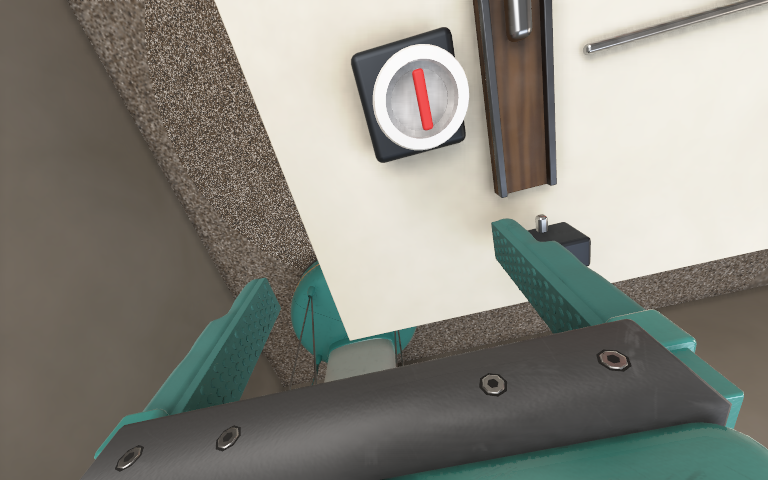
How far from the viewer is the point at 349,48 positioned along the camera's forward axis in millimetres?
391

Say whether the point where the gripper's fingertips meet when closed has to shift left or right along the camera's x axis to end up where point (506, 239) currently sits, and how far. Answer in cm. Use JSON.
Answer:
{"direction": "right", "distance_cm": 5.2}

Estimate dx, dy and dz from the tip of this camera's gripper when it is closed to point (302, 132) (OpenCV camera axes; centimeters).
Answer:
(-11.2, -16.4, 27.9)

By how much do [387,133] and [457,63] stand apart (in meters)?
0.086

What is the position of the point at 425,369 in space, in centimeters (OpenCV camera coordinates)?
(0.8, 2.6, 6.1)

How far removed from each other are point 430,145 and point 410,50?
0.275 feet

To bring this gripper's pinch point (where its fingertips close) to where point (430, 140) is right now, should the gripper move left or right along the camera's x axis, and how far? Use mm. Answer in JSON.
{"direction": "right", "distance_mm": 47}

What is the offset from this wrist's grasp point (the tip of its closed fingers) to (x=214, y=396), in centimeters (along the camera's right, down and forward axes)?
(-5.2, 3.6, -5.4)

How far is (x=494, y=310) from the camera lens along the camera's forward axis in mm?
1494

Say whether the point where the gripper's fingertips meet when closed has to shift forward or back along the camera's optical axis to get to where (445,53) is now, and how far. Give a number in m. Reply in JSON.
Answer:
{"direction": "forward", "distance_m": 0.121}

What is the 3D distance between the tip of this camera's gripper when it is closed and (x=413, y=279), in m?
0.390

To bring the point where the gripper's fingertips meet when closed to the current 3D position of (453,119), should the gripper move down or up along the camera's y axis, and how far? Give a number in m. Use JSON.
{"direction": "up", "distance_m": 0.128}

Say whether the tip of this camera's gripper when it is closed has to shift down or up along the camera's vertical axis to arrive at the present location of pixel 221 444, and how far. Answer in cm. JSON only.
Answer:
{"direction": "down", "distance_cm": 2.5}

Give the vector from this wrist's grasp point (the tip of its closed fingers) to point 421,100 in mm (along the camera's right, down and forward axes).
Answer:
(35, -139, 125)

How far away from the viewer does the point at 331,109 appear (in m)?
0.420

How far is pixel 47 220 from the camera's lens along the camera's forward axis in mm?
764

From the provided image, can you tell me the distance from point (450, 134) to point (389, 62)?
0.281ft

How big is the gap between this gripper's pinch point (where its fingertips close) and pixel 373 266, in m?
0.372

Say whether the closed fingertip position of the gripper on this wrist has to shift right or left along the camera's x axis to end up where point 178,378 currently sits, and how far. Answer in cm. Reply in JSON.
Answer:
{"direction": "left", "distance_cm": 6.3}

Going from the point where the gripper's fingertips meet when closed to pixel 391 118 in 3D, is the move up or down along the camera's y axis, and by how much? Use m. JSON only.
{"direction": "up", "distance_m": 0.135}
